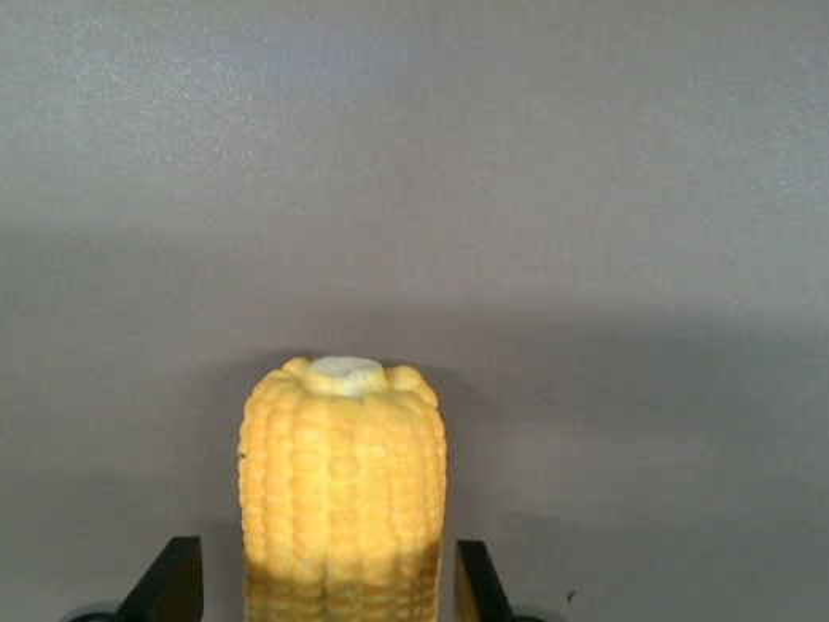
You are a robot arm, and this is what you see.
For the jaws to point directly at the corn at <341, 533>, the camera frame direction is up.
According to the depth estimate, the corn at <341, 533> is 134 mm from the camera.
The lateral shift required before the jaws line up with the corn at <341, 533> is 4 mm right.
